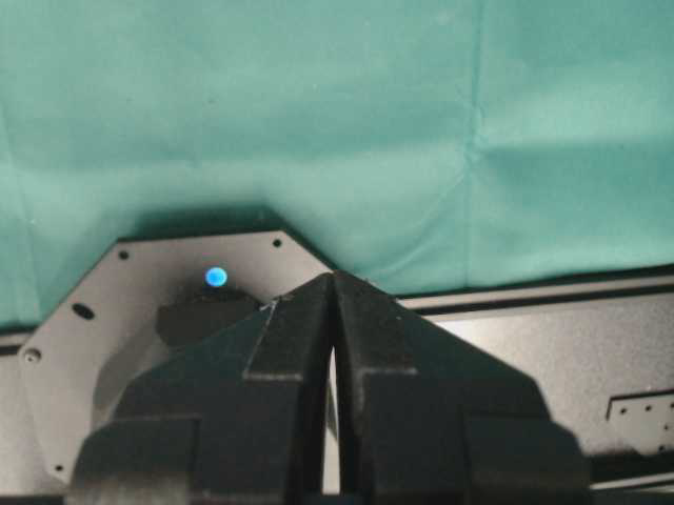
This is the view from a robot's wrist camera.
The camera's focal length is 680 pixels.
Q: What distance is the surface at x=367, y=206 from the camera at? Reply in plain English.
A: Estimated at 0.351 meters.
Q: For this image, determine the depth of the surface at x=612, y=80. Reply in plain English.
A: Close to 0.339 meters.
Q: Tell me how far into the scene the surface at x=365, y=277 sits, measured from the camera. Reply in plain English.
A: Approximately 0.370 meters.
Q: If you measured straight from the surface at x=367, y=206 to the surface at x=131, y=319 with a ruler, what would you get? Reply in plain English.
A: My estimate is 0.131 meters.
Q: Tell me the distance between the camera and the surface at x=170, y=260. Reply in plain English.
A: Roughly 0.326 meters.
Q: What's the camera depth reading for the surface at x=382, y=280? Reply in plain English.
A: 0.372 meters from the camera.
